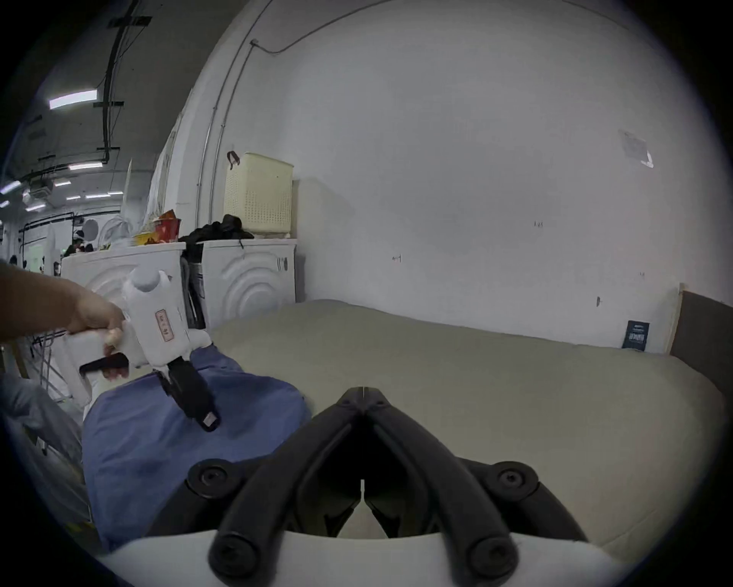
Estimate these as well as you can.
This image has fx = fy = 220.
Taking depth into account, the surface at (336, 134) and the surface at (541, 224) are 46.9 inches apart.
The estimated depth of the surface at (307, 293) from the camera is 54.2 inches.
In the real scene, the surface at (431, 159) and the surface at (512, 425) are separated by 40.5 inches, point to point.
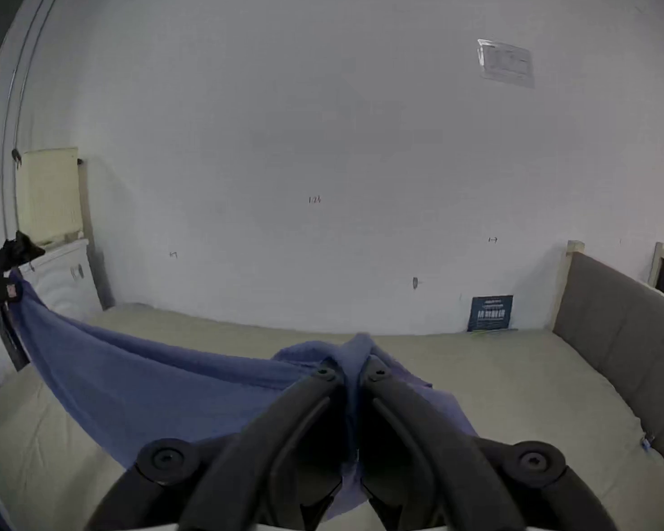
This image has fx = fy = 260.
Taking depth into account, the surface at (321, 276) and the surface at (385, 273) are 8.6 inches apart.
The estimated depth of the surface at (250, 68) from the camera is 27.0 inches.
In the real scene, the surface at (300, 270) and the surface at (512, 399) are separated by 30.3 inches, point to point.
